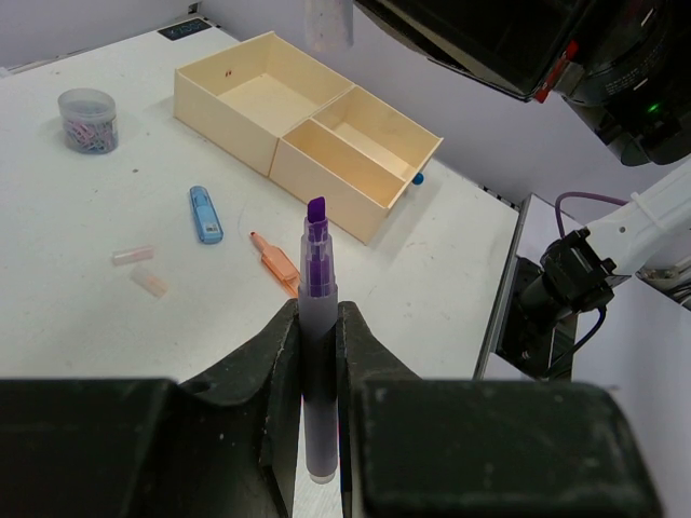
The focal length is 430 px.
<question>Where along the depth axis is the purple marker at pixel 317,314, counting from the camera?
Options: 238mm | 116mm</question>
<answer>116mm</answer>
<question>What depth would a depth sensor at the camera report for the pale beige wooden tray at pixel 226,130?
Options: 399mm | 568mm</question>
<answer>568mm</answer>
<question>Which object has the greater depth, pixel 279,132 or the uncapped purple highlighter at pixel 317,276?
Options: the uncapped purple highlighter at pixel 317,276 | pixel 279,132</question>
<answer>pixel 279,132</answer>
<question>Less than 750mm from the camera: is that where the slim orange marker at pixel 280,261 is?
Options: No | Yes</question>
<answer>Yes</answer>
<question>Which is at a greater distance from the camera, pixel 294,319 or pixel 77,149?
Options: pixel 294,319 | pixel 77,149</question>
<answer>pixel 77,149</answer>
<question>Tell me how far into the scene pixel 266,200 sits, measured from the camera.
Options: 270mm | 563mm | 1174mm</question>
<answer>563mm</answer>
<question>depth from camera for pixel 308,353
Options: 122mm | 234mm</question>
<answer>122mm</answer>
